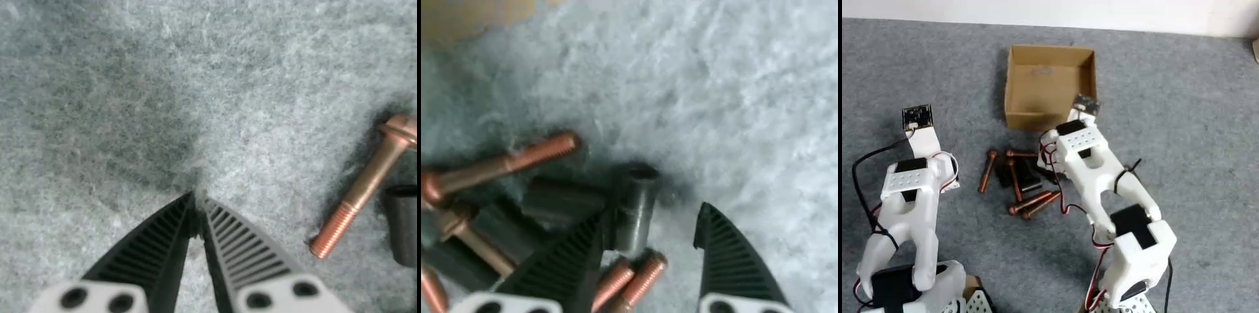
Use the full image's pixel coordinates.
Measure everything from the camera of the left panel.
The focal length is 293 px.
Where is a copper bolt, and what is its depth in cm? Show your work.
Pixel: (364, 189)
Opposite edges: (313, 239), (413, 117)
Size in pixels = sqrt((413 - 313)^2 + (239 - 117)^2) = 158 px
Physical size ≈ 7.1 cm
Distance from the camera = focal length * physical size / size in pixels = 293 * 7.1 / 158 = 13.2 cm
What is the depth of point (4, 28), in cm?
13.2
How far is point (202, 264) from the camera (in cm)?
14.6
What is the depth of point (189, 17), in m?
0.130
